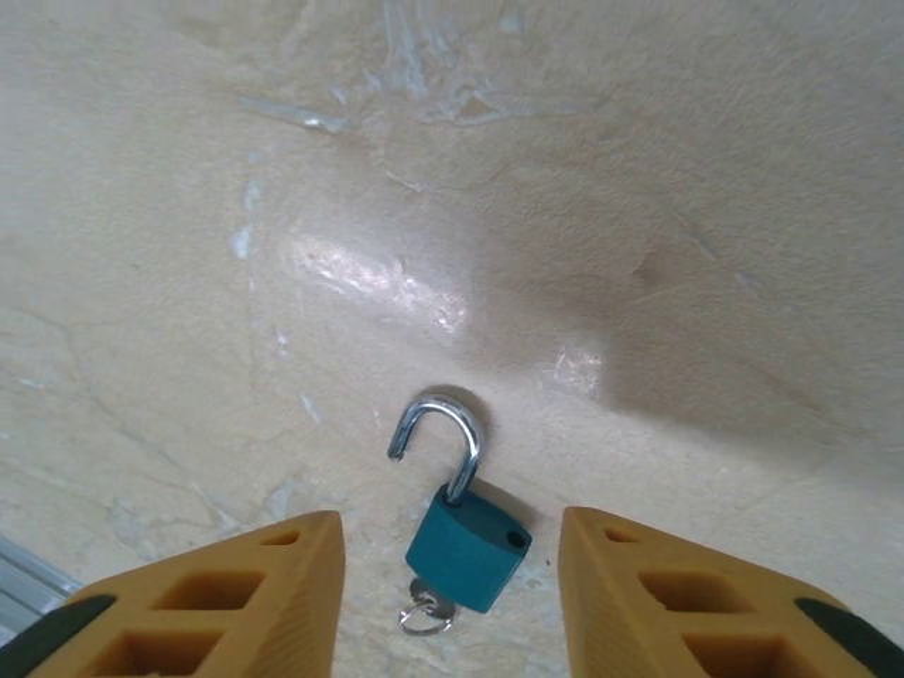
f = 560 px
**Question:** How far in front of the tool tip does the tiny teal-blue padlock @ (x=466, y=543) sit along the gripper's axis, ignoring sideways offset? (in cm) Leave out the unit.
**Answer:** 2.3

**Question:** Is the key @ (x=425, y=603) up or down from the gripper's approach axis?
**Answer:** down

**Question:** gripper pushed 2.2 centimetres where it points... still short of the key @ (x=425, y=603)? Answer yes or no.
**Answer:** Yes

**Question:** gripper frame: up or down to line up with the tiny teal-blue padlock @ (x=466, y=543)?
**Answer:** down

